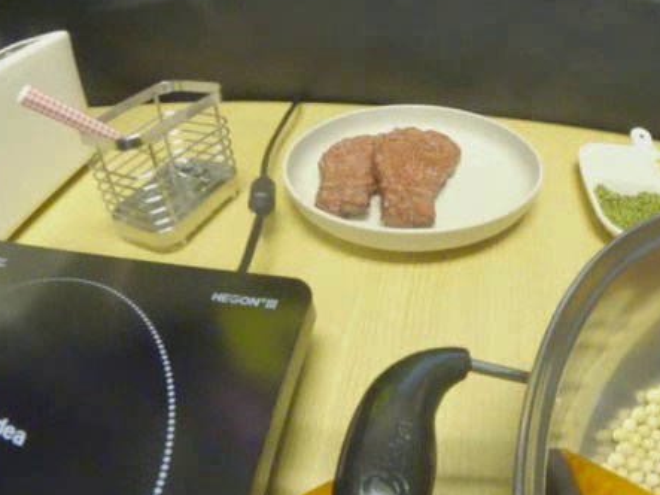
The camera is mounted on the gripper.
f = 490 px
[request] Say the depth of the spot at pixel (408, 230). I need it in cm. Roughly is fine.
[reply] About 28 centimetres
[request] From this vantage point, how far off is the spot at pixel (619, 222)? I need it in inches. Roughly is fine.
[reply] About 12 inches
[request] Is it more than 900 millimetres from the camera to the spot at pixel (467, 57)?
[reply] Nope
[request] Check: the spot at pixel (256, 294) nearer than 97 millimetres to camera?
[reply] Nope
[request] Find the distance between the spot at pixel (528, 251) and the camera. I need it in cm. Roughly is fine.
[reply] About 29 centimetres
